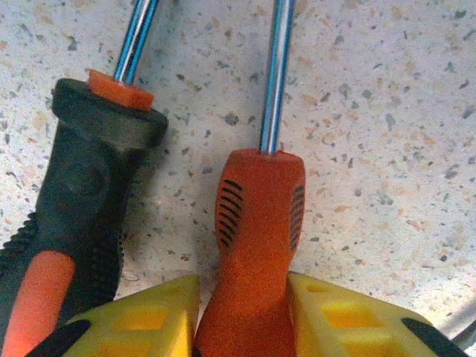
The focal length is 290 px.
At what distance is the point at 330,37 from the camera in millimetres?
71

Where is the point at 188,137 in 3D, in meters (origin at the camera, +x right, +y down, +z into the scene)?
(-0.014, -0.012, 0.081)

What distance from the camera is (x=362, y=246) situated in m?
0.09

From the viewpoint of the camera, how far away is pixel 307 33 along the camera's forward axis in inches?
2.79

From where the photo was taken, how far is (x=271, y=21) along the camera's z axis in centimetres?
7.0

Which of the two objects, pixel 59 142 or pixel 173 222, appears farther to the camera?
pixel 173 222

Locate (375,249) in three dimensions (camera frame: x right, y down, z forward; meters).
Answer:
(0.042, 0.021, 0.088)

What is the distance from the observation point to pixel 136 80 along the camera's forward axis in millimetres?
77

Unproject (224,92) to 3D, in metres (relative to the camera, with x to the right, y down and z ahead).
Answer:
(-0.004, -0.023, 0.076)

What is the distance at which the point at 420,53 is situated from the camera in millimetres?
71

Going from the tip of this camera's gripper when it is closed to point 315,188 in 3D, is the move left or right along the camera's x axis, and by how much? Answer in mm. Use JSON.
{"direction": "right", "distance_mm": 20}

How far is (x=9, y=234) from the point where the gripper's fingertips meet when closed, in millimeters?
79

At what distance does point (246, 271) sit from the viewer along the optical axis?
71 millimetres

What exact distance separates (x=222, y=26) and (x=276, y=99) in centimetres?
2.2

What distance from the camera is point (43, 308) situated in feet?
0.22

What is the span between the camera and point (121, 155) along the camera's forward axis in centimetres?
6.8

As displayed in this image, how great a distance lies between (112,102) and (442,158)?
0.281ft

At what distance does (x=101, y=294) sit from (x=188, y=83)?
6.0cm

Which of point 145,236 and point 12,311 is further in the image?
point 145,236

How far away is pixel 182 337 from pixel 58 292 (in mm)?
33

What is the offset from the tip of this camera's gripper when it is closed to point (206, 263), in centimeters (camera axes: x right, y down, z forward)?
(-1.2, -0.8, 0.1)

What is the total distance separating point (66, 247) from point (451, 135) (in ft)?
0.33
